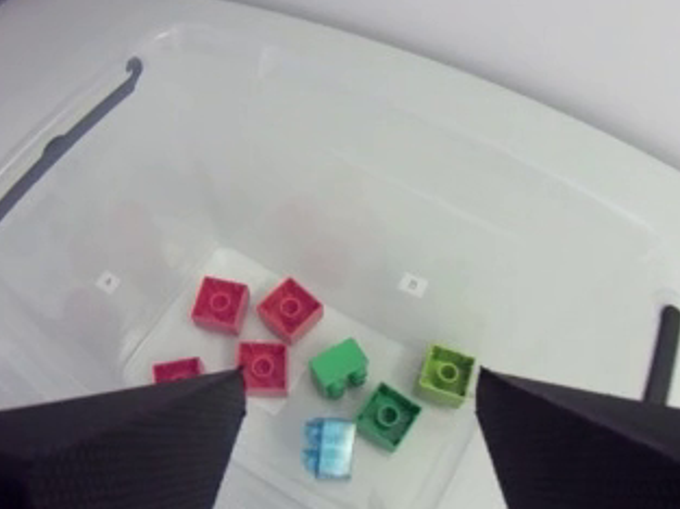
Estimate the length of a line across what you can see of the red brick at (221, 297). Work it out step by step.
Actual span ≈ 3.8 cm
Opposite edges: (212, 332), (227, 279)
Apparent span = √((227 - 212)² + (332 - 279)²) = 55 px
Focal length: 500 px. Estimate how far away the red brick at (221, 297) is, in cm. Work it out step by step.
Depth = focal length × actual span / apparent span = 500 × 3.8 / 55 = 34.5 cm
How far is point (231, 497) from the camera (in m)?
0.27
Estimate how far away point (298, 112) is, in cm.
23.6
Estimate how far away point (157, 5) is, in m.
0.55
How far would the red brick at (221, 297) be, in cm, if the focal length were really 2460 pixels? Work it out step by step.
Depth = focal length × actual span / apparent span = 2460 × 3.8 / 55 = 170.0 cm
